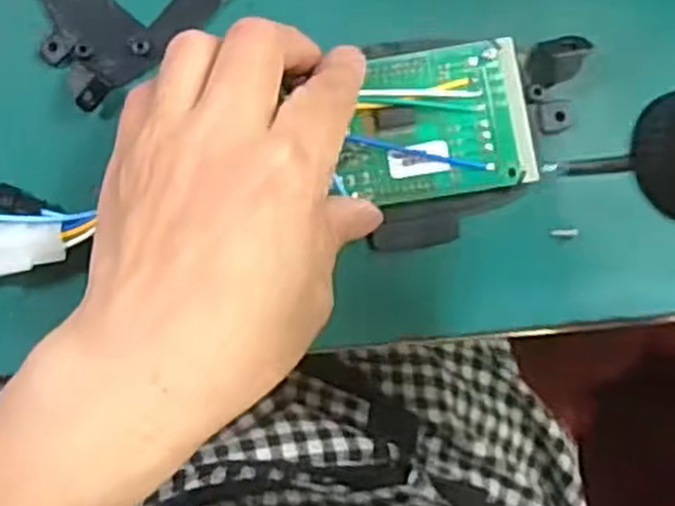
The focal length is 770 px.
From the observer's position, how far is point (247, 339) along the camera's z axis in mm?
203

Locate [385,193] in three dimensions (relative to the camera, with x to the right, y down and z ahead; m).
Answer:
(0.015, -0.021, 0.274)

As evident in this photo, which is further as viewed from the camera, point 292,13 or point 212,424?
point 292,13

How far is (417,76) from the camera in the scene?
0.889 ft

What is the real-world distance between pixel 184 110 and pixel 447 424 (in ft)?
0.958

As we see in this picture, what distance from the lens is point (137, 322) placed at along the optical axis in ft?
0.661

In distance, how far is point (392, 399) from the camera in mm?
460

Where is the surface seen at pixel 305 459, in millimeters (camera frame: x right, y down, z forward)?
(-19, 100, 407)

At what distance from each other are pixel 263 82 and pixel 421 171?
2.96 inches

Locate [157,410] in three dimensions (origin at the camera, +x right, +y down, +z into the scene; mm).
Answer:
(-46, 40, 201)

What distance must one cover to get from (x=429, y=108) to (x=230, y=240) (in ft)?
0.336

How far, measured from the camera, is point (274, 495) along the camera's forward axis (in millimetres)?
376

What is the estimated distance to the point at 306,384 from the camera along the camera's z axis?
1.493 ft

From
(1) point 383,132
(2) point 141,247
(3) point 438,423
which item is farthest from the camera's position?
(3) point 438,423

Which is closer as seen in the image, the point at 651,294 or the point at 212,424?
the point at 212,424

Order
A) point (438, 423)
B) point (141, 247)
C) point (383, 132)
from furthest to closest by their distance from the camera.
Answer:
point (438, 423), point (383, 132), point (141, 247)

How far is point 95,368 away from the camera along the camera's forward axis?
20.2 cm

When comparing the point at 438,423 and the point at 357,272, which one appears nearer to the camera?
the point at 357,272

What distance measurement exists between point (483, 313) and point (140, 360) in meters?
0.136

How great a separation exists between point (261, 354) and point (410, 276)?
0.297ft

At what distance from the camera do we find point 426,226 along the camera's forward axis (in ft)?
0.925

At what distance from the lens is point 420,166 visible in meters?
0.275

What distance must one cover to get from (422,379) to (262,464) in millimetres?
113
